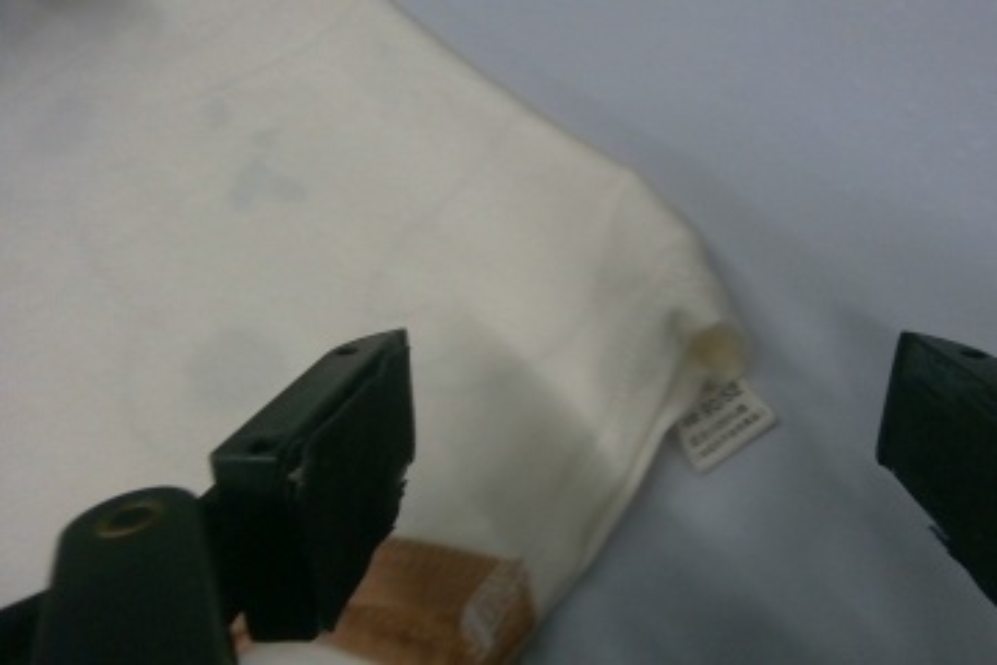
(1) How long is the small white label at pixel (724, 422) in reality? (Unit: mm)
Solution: 18 millimetres
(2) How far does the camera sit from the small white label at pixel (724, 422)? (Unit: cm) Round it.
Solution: 12 centimetres
